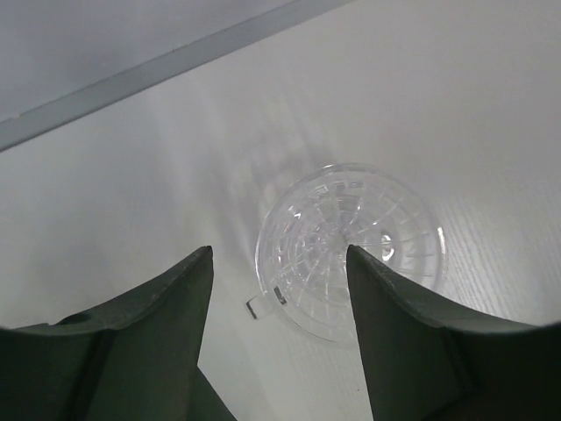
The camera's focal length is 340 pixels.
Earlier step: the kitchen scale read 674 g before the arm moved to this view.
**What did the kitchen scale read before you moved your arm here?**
The kitchen scale read 674 g.

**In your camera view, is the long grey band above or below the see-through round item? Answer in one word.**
Above

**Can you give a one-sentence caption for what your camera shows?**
Two dark gripper fingers hover over a clear round plastic item on a pale surface.

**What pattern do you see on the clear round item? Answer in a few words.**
Lines radiating from the centre

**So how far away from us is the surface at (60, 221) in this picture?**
Approx. 286 mm

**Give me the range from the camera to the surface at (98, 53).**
Approx. 251 mm

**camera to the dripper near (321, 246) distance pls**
Approx. 270 mm

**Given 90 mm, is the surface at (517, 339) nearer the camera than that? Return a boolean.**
True

